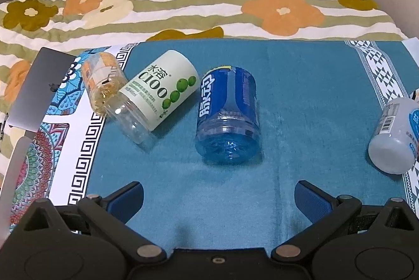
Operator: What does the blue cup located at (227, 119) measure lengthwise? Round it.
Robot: About 10 centimeters, I think.
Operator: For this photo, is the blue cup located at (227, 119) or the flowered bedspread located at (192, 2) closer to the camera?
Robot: The blue cup, I think.
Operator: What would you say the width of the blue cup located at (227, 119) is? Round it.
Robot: I'd say 6 centimeters.
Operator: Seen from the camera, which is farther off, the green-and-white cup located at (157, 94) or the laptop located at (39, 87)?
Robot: The laptop is further.
